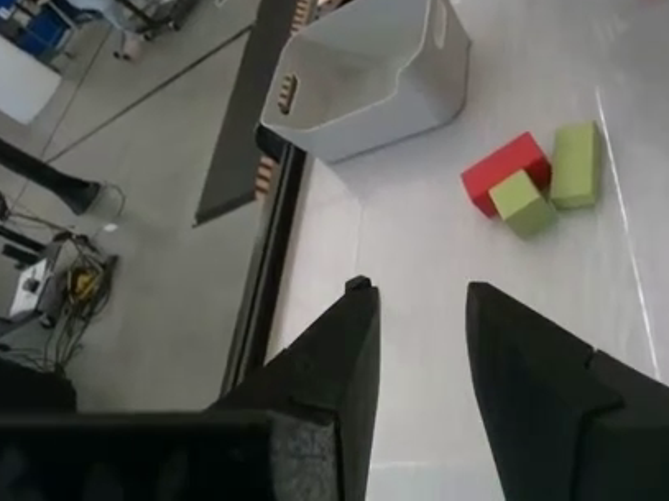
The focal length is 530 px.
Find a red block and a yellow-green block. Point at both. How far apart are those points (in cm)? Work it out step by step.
Red block: at (520, 156), depth ≈ 38.1 cm
Yellow-green block: at (526, 211), depth ≈ 36.3 cm
Offset across the image ≈ 3.9 cm
Depth offset = 38.1 − 36.3 = 1.8 cm
Total distance = √(offset across the image² + depth offset²) = √(3.9² + 1.8²) = 4.3 cm
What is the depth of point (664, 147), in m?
0.355
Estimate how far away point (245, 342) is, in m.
0.495
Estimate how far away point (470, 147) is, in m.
0.467
